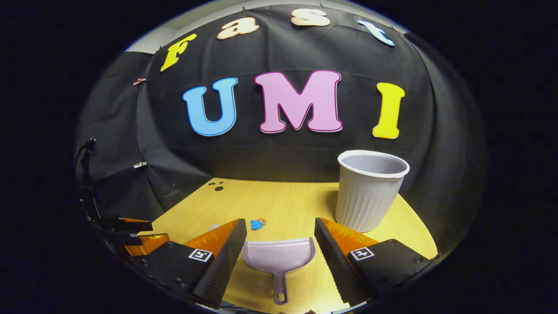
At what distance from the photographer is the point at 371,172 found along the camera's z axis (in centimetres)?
43.3

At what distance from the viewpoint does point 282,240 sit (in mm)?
362

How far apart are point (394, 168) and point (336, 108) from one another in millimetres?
359

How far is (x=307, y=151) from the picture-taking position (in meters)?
0.645

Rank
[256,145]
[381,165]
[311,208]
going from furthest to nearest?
1. [256,145]
2. [311,208]
3. [381,165]

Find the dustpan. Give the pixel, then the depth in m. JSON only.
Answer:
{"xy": [279, 257], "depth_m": 0.296}

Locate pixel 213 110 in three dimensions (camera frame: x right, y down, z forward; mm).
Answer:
(-325, -276, 588)

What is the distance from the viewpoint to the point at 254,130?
24.73 inches

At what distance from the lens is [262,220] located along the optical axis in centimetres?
46.2

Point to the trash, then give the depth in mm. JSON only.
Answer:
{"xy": [257, 224], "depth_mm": 423}

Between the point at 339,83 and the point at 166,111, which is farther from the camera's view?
the point at 166,111

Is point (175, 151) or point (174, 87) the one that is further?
point (175, 151)

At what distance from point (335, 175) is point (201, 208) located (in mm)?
685

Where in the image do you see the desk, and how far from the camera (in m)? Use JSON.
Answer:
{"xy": [287, 205], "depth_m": 0.556}

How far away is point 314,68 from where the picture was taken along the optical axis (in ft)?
1.474

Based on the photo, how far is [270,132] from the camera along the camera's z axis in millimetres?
623

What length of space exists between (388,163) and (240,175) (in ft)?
2.420

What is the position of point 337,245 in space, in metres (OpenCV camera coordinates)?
(0.044, 0.074, 0.081)

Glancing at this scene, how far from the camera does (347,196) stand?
33.9 cm

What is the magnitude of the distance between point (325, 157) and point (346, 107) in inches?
11.11

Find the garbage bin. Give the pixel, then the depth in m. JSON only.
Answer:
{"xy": [371, 192], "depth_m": 0.272}
